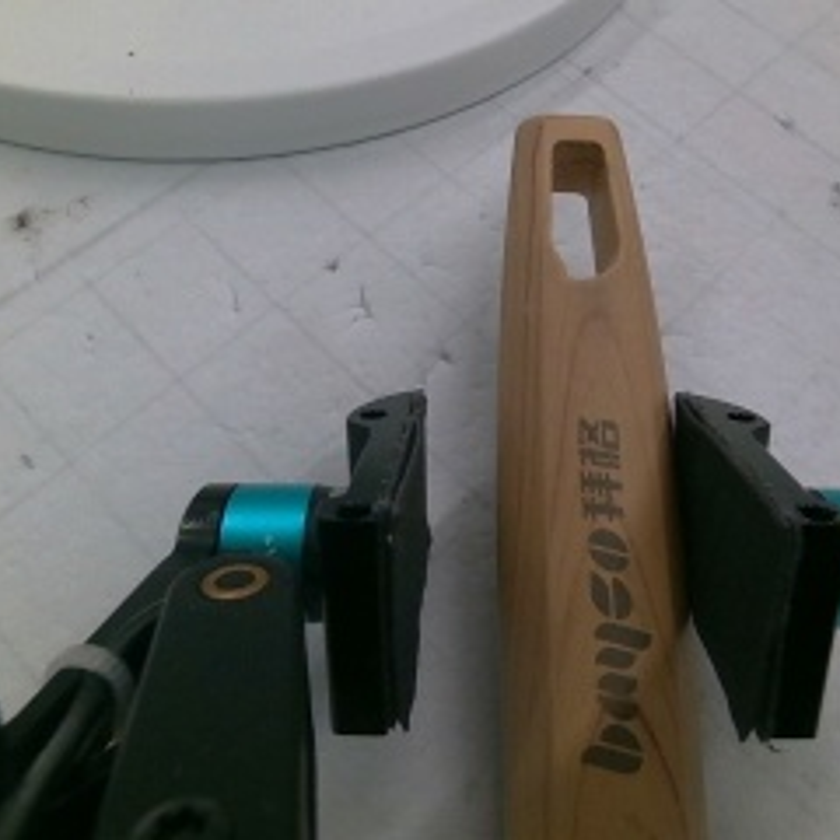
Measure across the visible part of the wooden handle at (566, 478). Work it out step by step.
Real size ~ 1.9 cm
Endpoints: (500, 480), (671, 476)
Size in pixels = sqrt((671 - 500)**2 + (480 - 476)**2) = 171 px
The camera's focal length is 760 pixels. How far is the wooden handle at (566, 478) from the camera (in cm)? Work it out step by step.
Depth = focal length * real size / size in pixels = 760 * 1.9 / 171 = 8.4 cm
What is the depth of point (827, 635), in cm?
7.1
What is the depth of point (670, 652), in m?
0.075
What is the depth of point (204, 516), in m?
0.078
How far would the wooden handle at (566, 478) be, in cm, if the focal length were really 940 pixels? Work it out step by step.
Depth = focal length * real size / size in pixels = 940 * 1.9 / 171 = 10.4 cm
